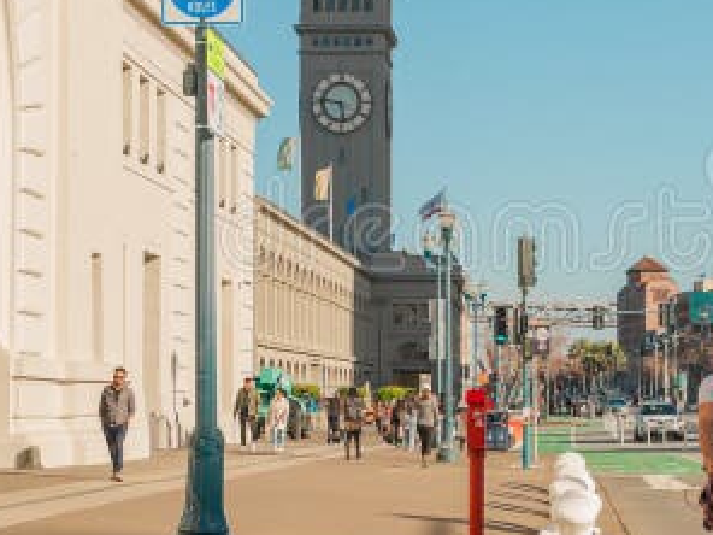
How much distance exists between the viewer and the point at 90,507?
24427mm

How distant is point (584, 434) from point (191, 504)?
212ft

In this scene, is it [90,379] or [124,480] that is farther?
[90,379]

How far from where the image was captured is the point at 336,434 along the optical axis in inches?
2926

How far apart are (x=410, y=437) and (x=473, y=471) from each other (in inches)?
1601

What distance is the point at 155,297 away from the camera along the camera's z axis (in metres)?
51.1

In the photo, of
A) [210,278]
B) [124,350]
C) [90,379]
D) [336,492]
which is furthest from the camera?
[124,350]

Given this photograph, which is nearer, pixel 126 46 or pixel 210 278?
pixel 210 278

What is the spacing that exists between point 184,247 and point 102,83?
49.5 feet

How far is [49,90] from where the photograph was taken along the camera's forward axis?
3590 centimetres

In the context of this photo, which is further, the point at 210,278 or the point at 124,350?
the point at 124,350

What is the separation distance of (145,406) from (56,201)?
12.9 meters

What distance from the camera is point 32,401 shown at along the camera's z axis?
113 ft

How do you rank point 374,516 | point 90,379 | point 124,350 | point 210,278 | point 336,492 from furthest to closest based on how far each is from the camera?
1. point 124,350
2. point 90,379
3. point 336,492
4. point 374,516
5. point 210,278

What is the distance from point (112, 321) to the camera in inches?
1665

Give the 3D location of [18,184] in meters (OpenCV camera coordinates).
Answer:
(-5.68, -1.42, 34.45)

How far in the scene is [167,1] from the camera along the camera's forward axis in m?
17.0

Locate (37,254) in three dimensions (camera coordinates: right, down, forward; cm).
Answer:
(-545, -24, 3502)

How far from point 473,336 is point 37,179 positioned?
30325mm

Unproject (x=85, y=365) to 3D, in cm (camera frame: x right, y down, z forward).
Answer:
(-492, 177, 3723)

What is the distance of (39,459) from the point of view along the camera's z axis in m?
33.9

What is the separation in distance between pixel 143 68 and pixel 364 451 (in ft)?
44.3

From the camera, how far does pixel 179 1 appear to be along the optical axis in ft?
56.1
